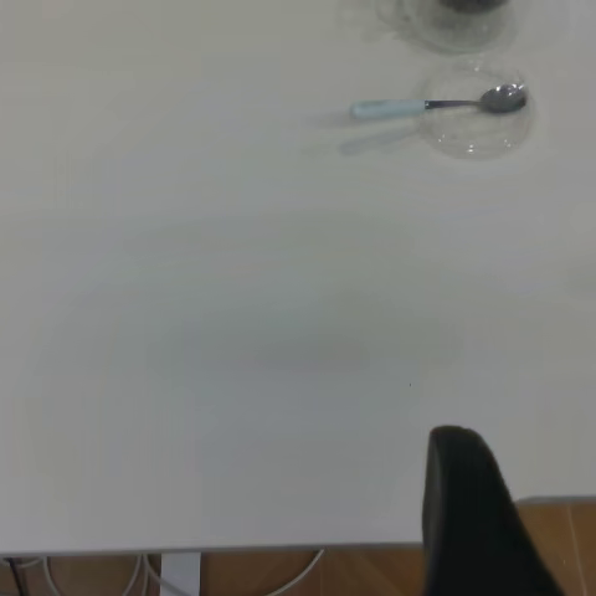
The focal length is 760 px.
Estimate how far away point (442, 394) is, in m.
0.480
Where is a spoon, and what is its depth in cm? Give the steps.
Location: (508, 98)
Endpoints: (353, 117), (527, 96)
Span in the image = sqrt((527 - 353)**2 + (117 - 96)**2) = 175 px
True span ~ 13.2 cm
Distance = focal length * true span / span in the image = 760 * 13.2 / 175 = 57.3 cm
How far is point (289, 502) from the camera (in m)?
0.454
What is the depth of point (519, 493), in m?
0.453
